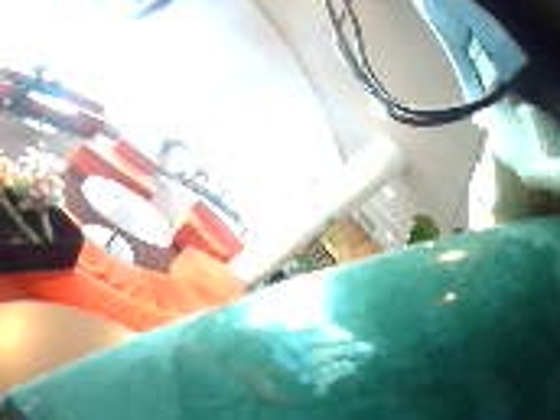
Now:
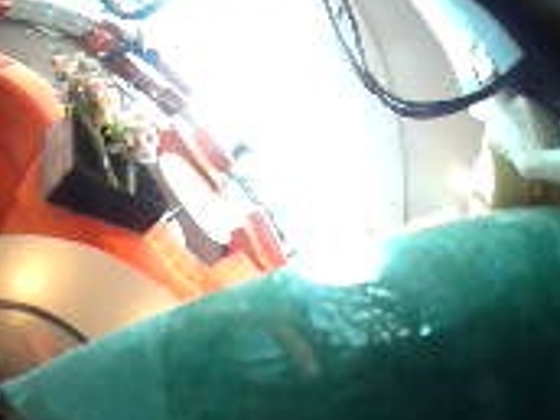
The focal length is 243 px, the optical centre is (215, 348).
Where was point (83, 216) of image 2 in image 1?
[14, 275]
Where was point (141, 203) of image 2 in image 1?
[61, 245]
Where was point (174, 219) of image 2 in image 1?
[112, 242]
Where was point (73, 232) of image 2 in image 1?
[12, 293]
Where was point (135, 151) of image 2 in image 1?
[43, 201]
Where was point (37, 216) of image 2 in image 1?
out of view
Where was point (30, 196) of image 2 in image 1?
out of view
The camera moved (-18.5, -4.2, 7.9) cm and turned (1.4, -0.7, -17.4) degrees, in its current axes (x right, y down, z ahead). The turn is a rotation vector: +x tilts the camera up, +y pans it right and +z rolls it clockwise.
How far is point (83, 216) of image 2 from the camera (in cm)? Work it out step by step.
Match in image 1: (14, 275)
Lens distortion: too large to triangulate
Depth by eye ~ 59.1 cm
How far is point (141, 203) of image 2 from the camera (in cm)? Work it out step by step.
Match in image 1: (61, 245)
Lens distortion: too large to triangulate
Depth by eye ~ 65.0 cm
